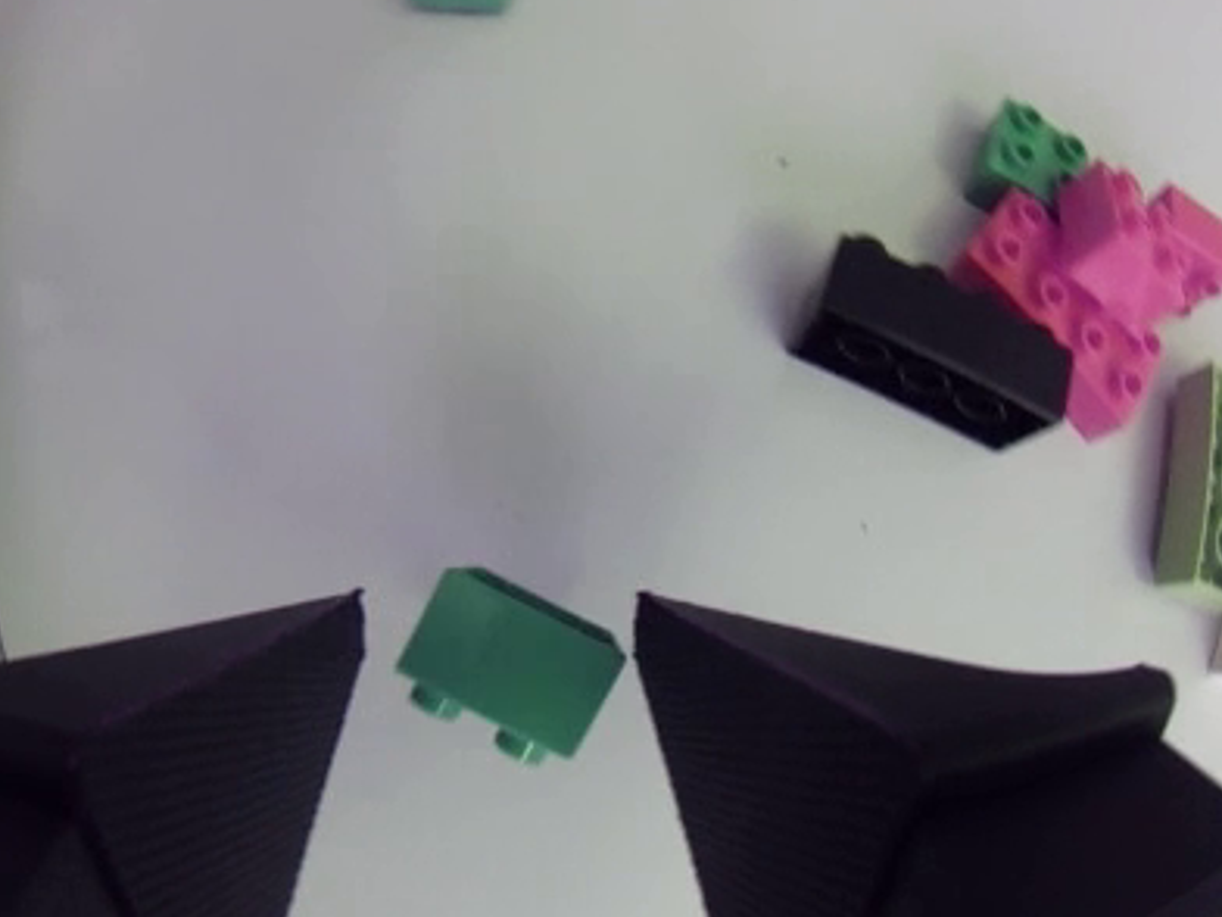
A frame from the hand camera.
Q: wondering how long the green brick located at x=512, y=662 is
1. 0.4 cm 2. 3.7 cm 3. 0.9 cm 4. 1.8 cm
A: 2. 3.7 cm
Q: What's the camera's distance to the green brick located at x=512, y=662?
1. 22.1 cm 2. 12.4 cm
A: 2. 12.4 cm
